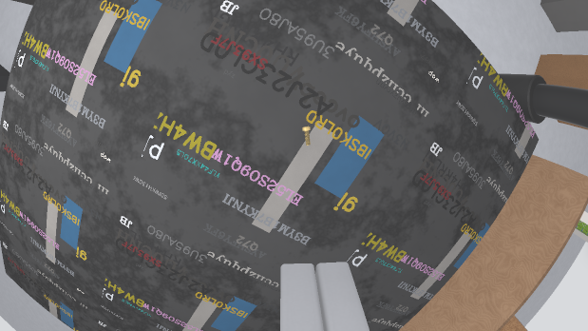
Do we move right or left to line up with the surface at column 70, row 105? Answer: left
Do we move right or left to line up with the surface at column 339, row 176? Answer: right
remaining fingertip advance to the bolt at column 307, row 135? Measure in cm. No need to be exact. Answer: 24 centimetres
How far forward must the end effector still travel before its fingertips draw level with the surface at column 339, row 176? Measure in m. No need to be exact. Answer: 0.25 metres
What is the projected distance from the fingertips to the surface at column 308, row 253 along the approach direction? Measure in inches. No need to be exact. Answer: 10 inches
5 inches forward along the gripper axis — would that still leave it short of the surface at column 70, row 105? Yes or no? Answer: yes
